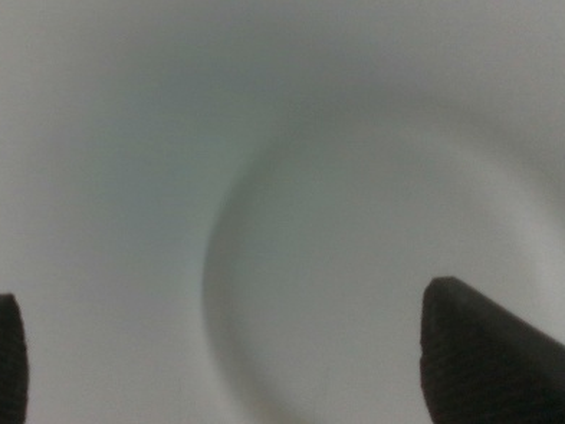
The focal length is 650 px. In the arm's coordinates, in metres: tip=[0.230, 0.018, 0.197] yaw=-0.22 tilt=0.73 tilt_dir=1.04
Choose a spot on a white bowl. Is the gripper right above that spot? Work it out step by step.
White bowl: pixel (396, 268)
Going straight down, the gripper lands at: (113, 365)
Offset right in the image: about 0.139 m
Offset up in the image: about 0.044 m
Image right, in the arm's axes = (cos(yaw), sin(yaw)) = (cos(-0.22), sin(-0.22)) = (0.976, -0.218)
Image up, in the arm's axes = (-sin(yaw), cos(yaw)) = (0.218, 0.976)
Move = offset right * image right + offset up * image up = 0.139 * (0.976, -0.218) + 0.044 * (0.218, 0.976) = (0.145, 0.013) m
Target = tip + move = (0.230, 0.018) + (0.145, 0.013) = (0.375, 0.031) m
Length of the move = sqrt(0.145^2 + 0.013^2) = 0.146 m
Lined up (within 0.02 m)? 0.146 >= 0.02, so no
